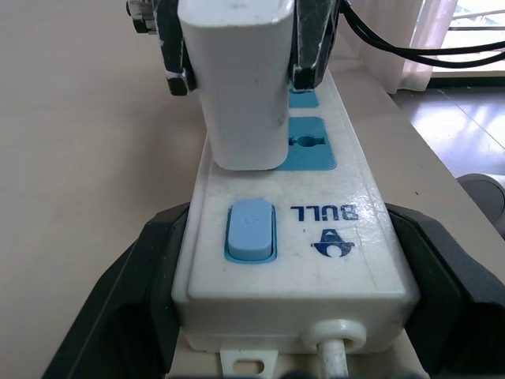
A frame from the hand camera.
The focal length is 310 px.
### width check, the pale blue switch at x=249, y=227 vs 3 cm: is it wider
no

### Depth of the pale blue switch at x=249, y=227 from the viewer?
Somewhere near 76 mm.

